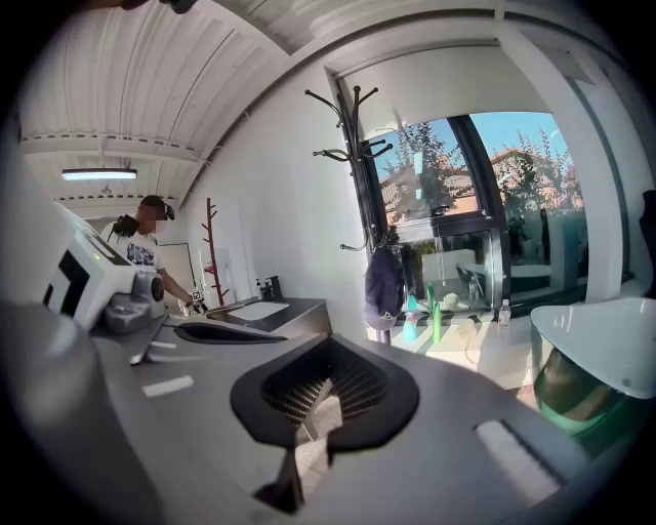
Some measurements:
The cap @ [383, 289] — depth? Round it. 16 in
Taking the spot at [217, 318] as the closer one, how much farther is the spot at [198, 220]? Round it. 52 in
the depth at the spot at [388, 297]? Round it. 16 in
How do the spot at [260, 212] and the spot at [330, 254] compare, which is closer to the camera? The spot at [330, 254]
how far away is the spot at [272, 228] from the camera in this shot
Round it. 44 in
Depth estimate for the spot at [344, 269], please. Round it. 34 in
